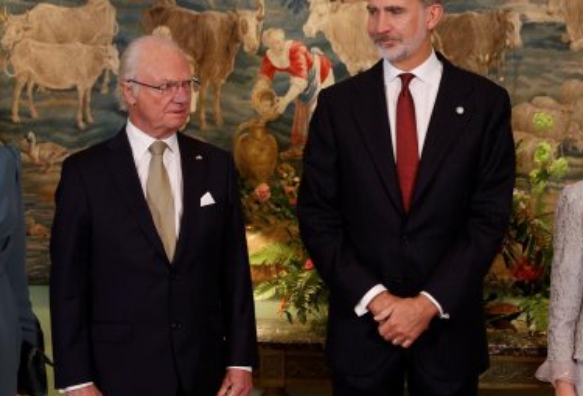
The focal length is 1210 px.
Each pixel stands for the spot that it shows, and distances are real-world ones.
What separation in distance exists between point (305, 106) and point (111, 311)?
1787mm

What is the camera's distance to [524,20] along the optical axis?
4840mm

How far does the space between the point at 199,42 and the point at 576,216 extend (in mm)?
2045

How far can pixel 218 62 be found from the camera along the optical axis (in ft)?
16.2

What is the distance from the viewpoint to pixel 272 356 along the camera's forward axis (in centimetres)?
444

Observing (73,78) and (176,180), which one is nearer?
(176,180)

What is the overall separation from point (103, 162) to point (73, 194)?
13 centimetres

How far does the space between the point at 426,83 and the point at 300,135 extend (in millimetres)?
1413

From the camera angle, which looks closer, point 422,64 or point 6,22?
point 422,64

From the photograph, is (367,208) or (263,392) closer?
(367,208)

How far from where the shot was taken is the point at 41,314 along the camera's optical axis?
5147 mm

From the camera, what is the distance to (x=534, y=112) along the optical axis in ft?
15.9

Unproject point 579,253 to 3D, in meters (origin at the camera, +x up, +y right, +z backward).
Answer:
(-0.16, 0.81, -3.37)

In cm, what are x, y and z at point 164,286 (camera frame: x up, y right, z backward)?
(-25, -36, -338)

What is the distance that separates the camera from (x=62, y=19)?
16.3 feet

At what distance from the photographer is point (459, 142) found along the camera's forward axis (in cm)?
349

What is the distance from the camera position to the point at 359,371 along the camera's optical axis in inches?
138

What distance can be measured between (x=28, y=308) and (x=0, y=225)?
320mm

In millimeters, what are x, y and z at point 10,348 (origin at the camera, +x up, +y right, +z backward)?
(-452, -843, -3641)

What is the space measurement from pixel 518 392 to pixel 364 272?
1841 millimetres

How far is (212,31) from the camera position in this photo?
194 inches
